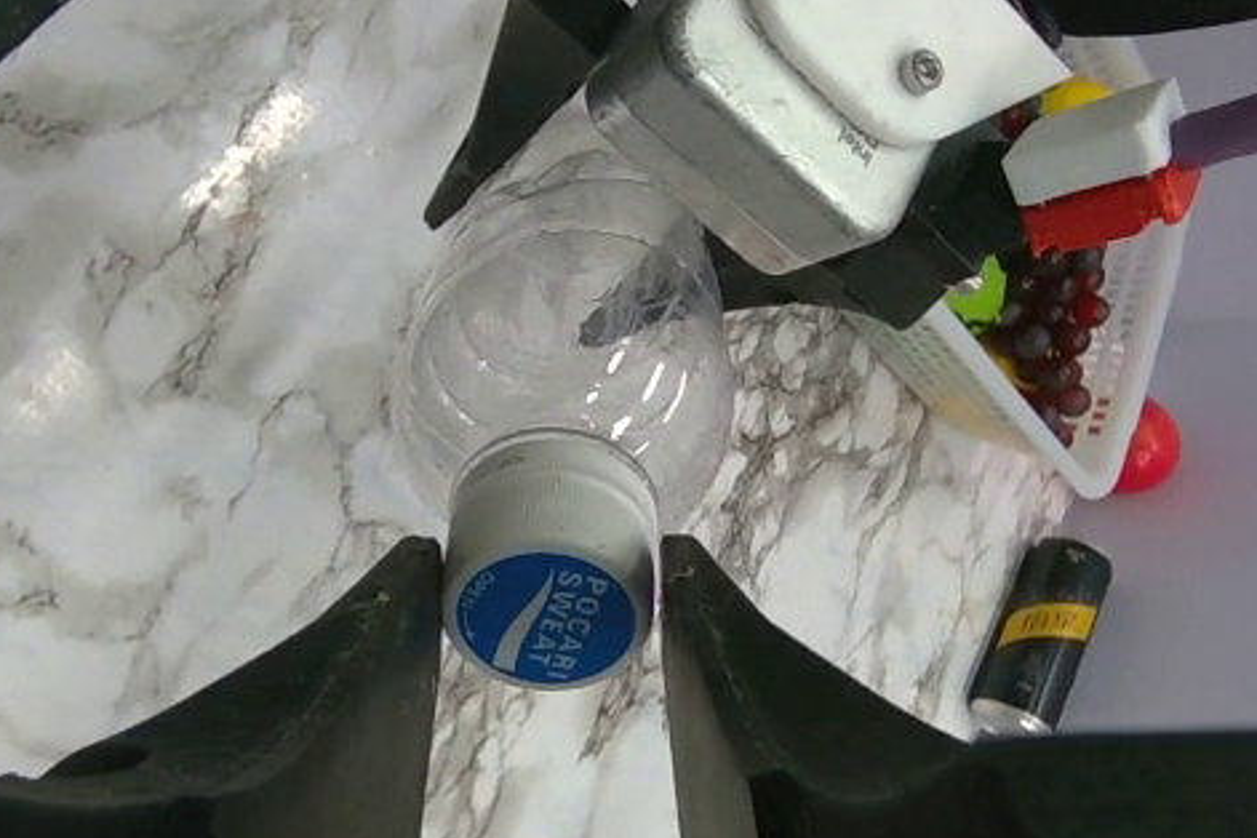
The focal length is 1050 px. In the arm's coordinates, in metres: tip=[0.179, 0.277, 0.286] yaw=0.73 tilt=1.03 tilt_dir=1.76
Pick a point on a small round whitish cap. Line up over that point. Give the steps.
Small round whitish cap: pixel (551, 524)
Where the gripper would land: (548, 563)
Offset right in the image ≈ -0.009 m
Offset up in the image ≈ 0.008 m
Image right, in the arm's axes = (cos(yaw), sin(yaw)) = (cos(0.73), sin(0.73)) = (0.745, 0.667)
Image up, in the arm's axes = (-sin(yaw), cos(yaw)) = (-0.667, 0.745)
Move = offset right × image right + offset up × image up = -0.009 × (0.745, 0.667) + 0.008 × (-0.667, 0.745) = (-0.012, 0.000) m
Goal = tip + move = (0.179, 0.277) + (-0.012, 0.000) = (0.167, 0.277) m
Distance to move = √((-0.012)² + 0.000²) = 0.012 m
Lined up before the move (within 0.02 m)? 0.012 < 0.02, so yes
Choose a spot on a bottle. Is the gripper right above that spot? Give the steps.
Bottle: pixel (564, 380)
Where the gripper would land: (548, 563)
Offset right in the image ≈ 0.013 m
Offset up in the image ≈ 0.026 m
Image right, in the arm's axes = (cos(yaw), sin(yaw)) = (cos(0.73), sin(0.73)) = (0.745, 0.667)
Image up, in the arm's axes = (-sin(yaw), cos(yaw)) = (-0.667, 0.745)
Move = offset right × image right + offset up × image up = 0.013 × (0.745, 0.667) + 0.026 × (-0.667, 0.745) = (-0.008, 0.028) m
Goal = tip + move = (0.179, 0.277) + (-0.008, 0.028) = (0.171, 0.305) m
Distance to move = √((-0.008)² + 0.028²) = 0.029 m
Lined up (within 0.02 m)? 0.029 ≥ 0.02, so no
